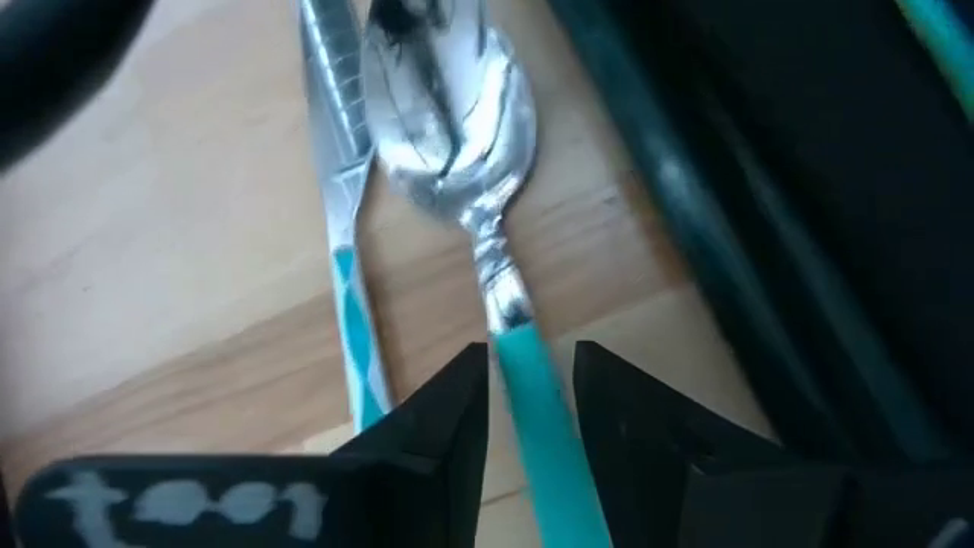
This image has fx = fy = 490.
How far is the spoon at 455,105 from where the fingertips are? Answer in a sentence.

Right now, the spoon at 455,105 is 0.062 m from the gripper tips.

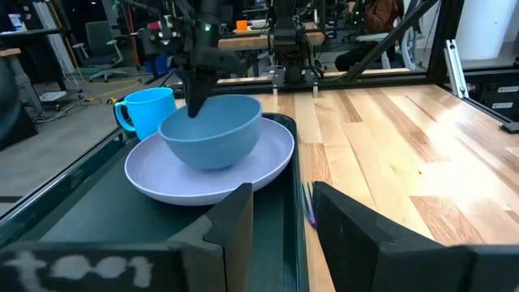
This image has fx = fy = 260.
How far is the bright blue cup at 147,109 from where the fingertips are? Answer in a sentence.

Right now, the bright blue cup at 147,109 is 0.423 m from the gripper tips.

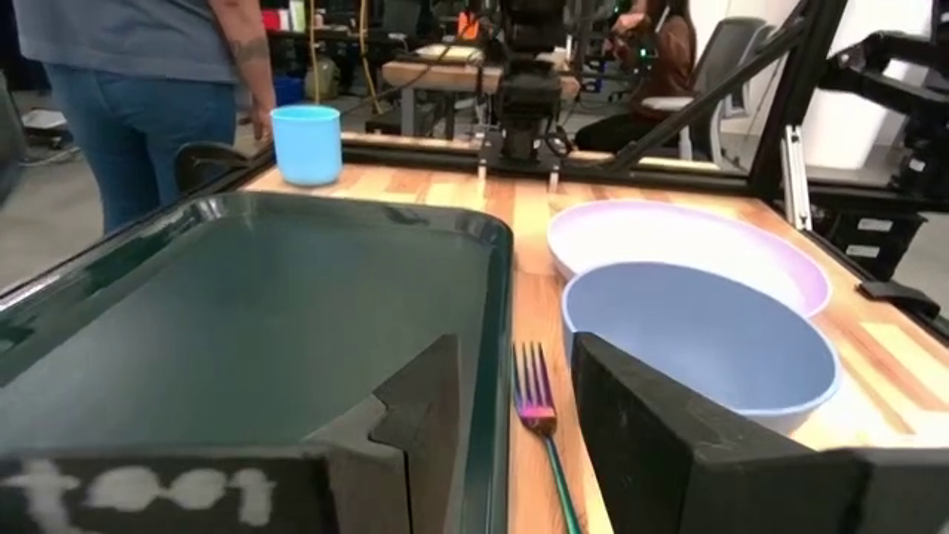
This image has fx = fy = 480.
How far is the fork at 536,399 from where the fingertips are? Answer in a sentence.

Right now, the fork at 536,399 is 0.209 m from the gripper tips.

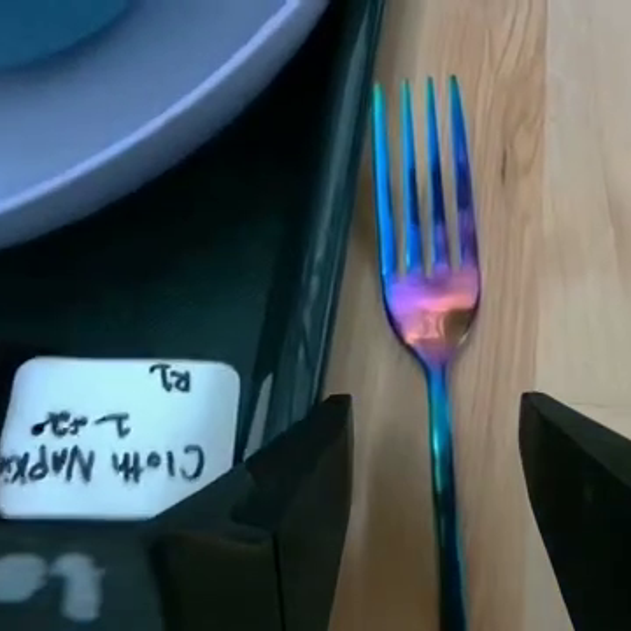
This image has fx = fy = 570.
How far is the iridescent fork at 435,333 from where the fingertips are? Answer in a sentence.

Right now, the iridescent fork at 435,333 is 0.027 m from the gripper tips.

